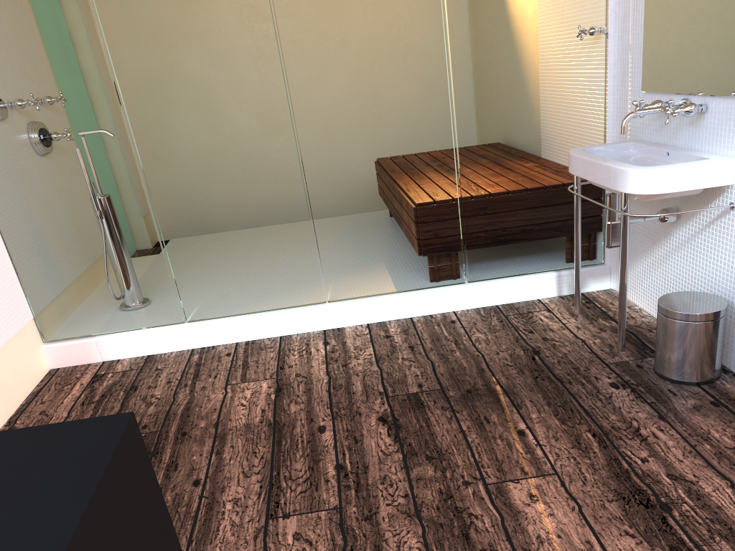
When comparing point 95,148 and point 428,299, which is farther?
point 428,299

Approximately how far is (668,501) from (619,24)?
1.97m

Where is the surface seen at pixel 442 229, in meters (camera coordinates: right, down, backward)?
(0.35, -0.33, -2.97)

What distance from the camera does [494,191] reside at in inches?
115

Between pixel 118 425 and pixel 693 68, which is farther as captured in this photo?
pixel 693 68

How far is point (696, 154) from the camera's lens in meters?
2.19

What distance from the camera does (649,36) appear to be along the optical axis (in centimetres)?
243

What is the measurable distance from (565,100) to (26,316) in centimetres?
260

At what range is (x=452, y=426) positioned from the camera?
2.17m

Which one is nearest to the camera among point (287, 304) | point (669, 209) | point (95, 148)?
point (669, 209)

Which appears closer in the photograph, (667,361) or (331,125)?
(667,361)

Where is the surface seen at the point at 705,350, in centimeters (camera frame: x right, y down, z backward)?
(115, 17, -216)

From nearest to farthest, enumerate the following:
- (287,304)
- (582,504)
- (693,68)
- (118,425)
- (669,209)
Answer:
(118,425) → (582,504) → (693,68) → (669,209) → (287,304)

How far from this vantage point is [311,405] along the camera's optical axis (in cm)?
241

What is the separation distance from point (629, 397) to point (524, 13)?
5.34ft

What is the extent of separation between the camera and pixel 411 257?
301 centimetres

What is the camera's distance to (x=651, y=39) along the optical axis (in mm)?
2420

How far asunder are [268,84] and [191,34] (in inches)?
13.9

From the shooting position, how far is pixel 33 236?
2.80 m

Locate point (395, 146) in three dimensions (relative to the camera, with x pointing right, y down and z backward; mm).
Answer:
(125, -683, -2804)

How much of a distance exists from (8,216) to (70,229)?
0.26 metres

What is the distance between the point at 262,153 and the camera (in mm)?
2759

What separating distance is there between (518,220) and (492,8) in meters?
0.92
